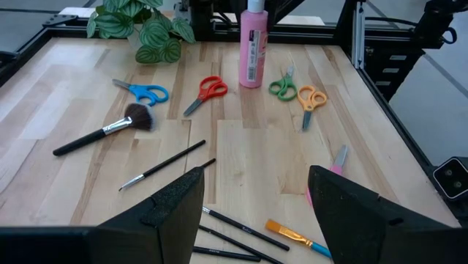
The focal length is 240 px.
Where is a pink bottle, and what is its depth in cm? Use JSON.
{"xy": [254, 17], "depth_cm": 38.1}
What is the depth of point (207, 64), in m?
0.53
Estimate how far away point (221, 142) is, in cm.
38.1
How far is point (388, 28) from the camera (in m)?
0.66
